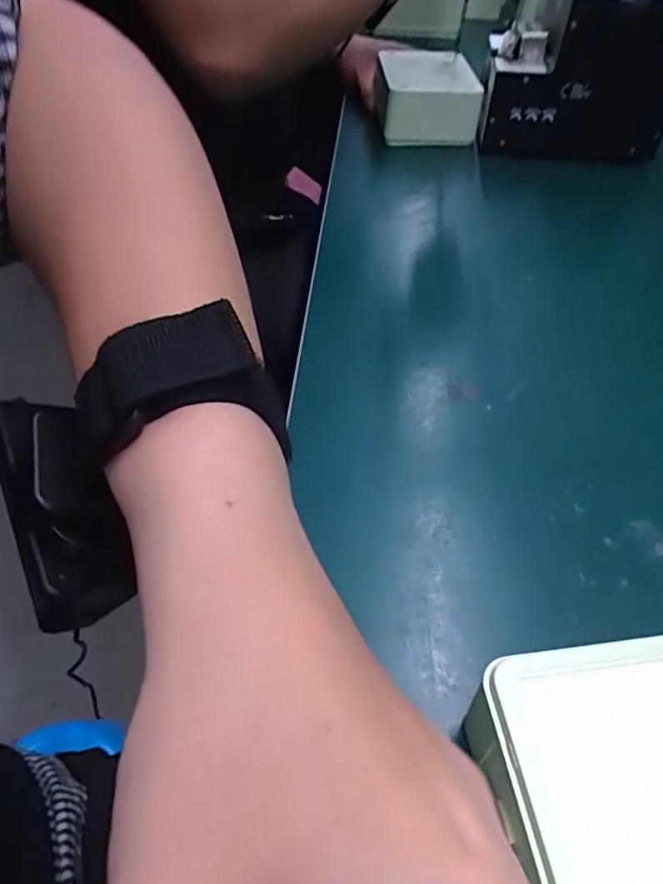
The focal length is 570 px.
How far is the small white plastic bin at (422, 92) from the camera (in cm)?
68.8
